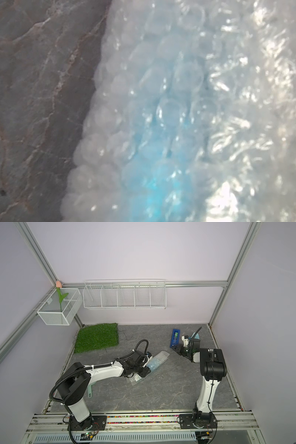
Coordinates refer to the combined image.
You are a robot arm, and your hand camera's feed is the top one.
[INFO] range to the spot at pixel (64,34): 149 millimeters
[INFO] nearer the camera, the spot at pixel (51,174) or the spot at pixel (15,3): The spot at pixel (51,174)
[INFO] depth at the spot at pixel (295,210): 122 millimeters
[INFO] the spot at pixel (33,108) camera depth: 139 millimeters
